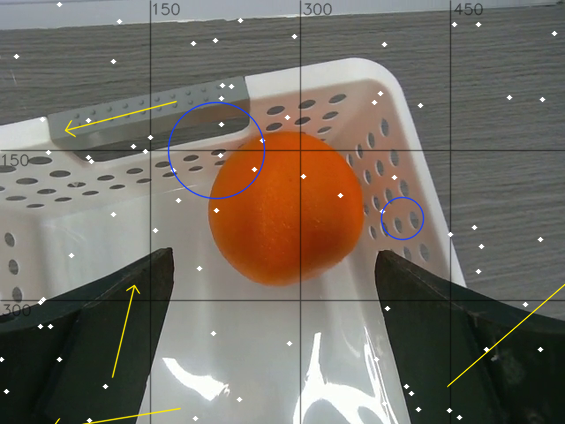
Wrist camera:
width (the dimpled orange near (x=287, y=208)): 0.073 m.
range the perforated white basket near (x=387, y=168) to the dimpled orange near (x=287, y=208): 0.055 m.
